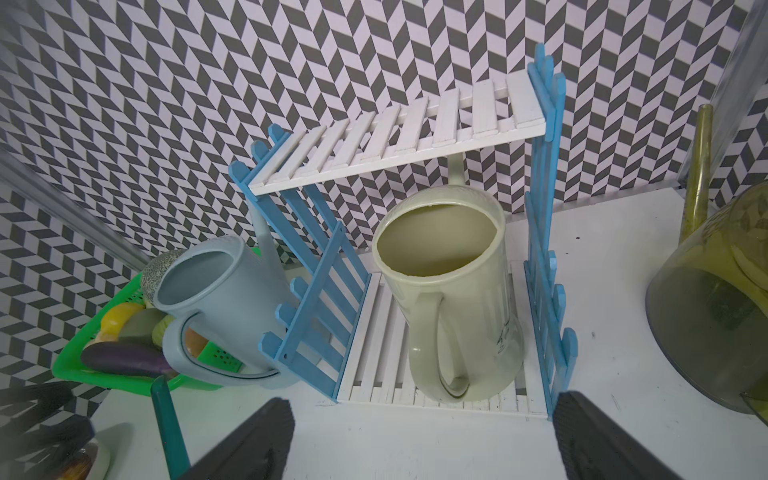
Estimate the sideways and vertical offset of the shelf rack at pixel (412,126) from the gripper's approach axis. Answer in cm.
right: 1.0, then up: 7.0

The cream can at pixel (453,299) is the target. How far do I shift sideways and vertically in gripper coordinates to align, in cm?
right: 4.0, then down: 3.8

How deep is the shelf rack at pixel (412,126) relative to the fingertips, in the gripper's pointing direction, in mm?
192

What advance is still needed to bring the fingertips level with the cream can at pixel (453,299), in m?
0.106

